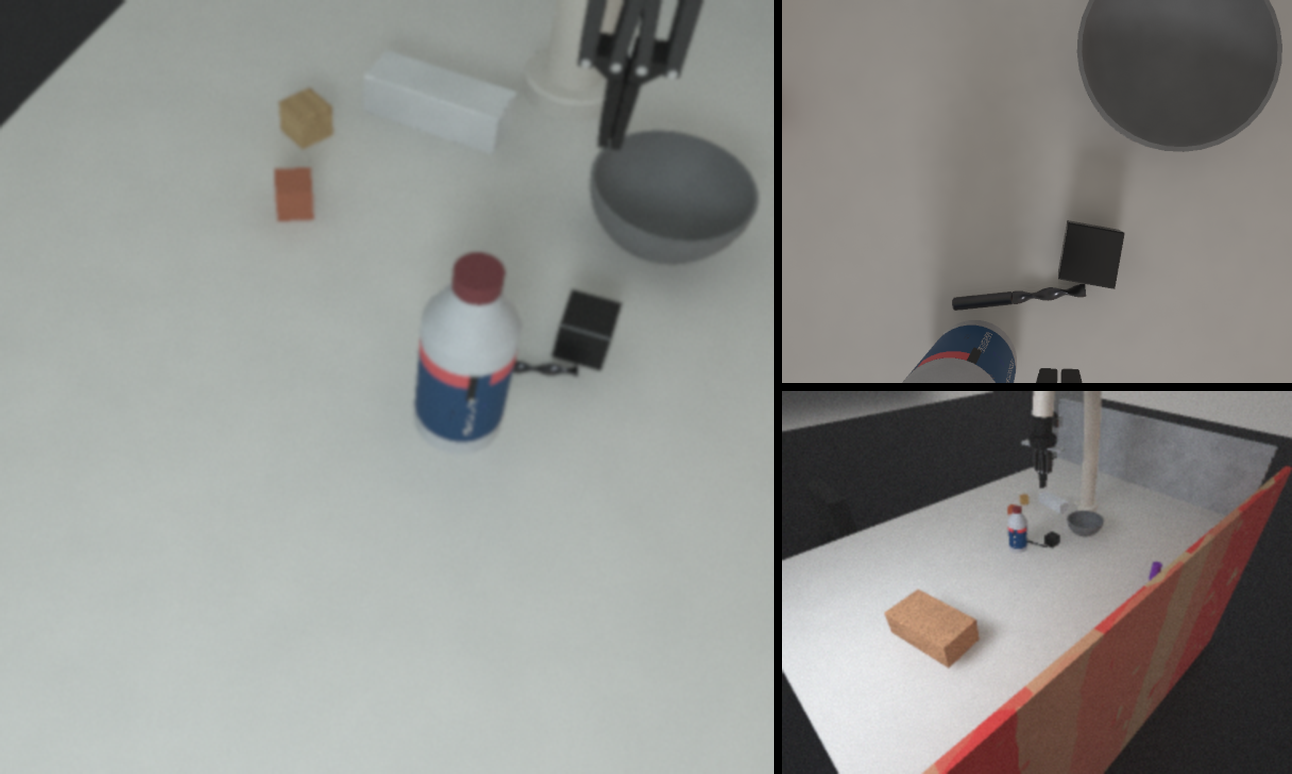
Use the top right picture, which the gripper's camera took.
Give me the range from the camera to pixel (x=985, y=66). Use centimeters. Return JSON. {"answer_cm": 36.7}
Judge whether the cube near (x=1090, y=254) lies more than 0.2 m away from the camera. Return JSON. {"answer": true}
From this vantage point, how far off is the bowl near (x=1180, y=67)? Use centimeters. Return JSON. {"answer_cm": 35.8}
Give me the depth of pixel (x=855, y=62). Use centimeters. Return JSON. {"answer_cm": 37.0}
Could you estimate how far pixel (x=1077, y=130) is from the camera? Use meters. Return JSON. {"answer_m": 0.363}
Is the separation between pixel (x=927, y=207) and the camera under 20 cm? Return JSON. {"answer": false}
